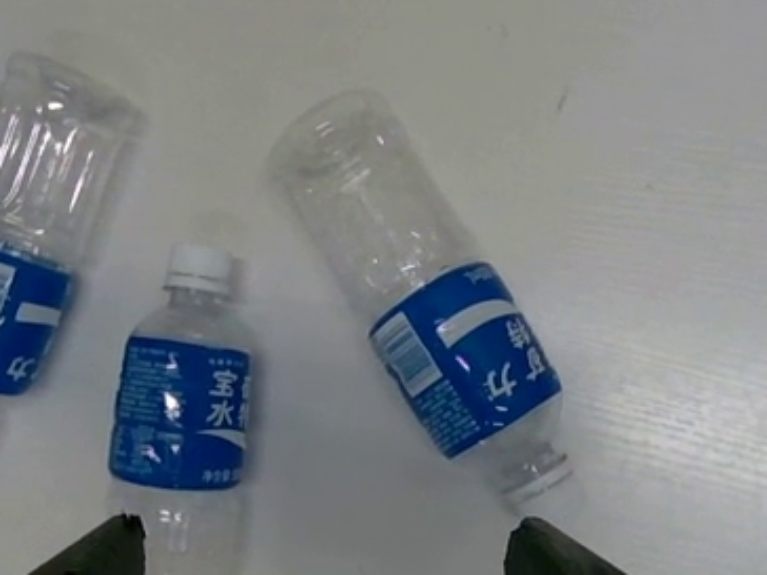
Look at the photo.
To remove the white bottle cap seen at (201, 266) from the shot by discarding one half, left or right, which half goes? left
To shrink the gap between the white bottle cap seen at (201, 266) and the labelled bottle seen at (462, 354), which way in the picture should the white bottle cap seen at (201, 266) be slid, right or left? right
